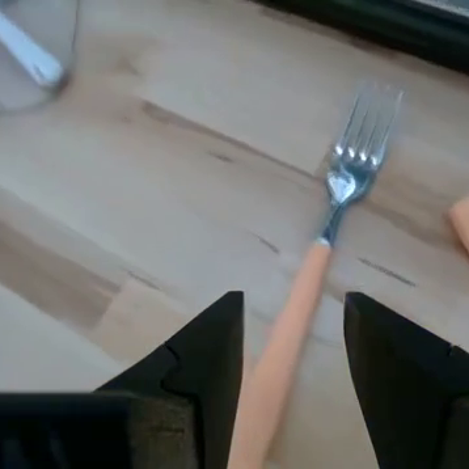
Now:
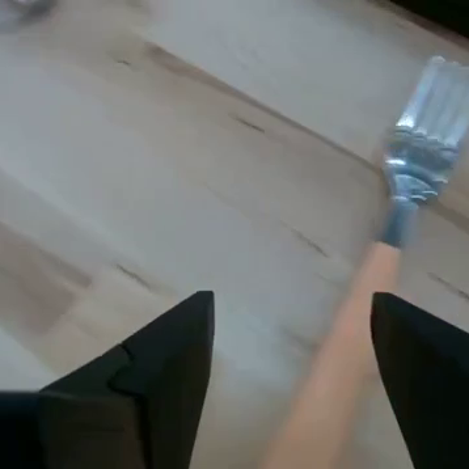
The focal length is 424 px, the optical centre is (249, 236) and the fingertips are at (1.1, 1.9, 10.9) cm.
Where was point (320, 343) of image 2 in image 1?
[275, 318]
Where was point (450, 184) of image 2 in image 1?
[376, 185]
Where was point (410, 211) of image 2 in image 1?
[345, 211]
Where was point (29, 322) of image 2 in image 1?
[81, 320]
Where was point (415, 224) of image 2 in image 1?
[348, 220]
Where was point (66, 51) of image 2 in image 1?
[84, 118]
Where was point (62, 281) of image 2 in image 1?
[101, 290]
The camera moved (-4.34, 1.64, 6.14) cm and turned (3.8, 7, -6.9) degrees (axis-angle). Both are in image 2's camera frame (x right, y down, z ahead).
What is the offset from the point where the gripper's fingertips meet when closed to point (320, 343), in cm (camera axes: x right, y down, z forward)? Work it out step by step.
Same point in image 1: (275, 318)
Lens distortion: small
With the camera's turn undone = (275, 318) rotated by (-3.8, -7, 6.9) degrees = (211, 347)
Shift in x = 211 − 320 = -109 px
Pixels from centre = 211 − 249 = -38 px
Depth = (focal length × move right − pixels from centre × move ahead) / shift = (424 × (-4.34) − (-38) × 6.14) / (-109) = (-1840.16 − (-233.32)) / (-109) = -1606.84 / (-109) = 14.7 cm
Right of the camera = (x − centre x) × depth / focal length = (320 − 249) × 14.7 / 424 = 2.5 cm
Down from the camera = (y − centre y) × depth / focal length = (343 − 236) × 14.7 / 424 = 3.7 cm
Offset = (right, down, depth) − fingertips = (2.5, 3.7, 14.7) − (1.1, 1.9, 10.9) = (1.4, 1.8, 3.8) cm
Would the fingertips close on that exact spot? no
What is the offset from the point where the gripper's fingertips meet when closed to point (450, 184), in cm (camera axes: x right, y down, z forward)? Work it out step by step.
Same point in image 1: (376, 185)
Lens distortion: small
With the camera's turn undone = (376, 185) rotated by (-3.8, -7, 6.9) degrees = (324, 226)
Shift in x = 324 − 450 = -126 px
Pixels from centre = 324 − 249 = 75 px
Depth = (focal length × move right − pixels from centre × move ahead) / shift = (424 × (-4.34) − 75 × 6.14) / (-126) = (-1840.16 − 460.5) / (-126) = -2300.66 / (-126) = 18.3 cm
Right of the camera = (x − centre x) × depth / focal length = (450 − 249) × 18.3 / 424 = 8.7 cm
Down from the camera = (y − centre y) × depth / focal length = (184 − 236) × 18.3 / 424 = -2.2 cm
Offset = (right, down, depth) − fingertips = (8.7, -2.2, 18.3) − (1.1, 1.9, 10.9) = (7.6, -4.1, 7.4) cm
Would the fingertips close on that exact spot? no
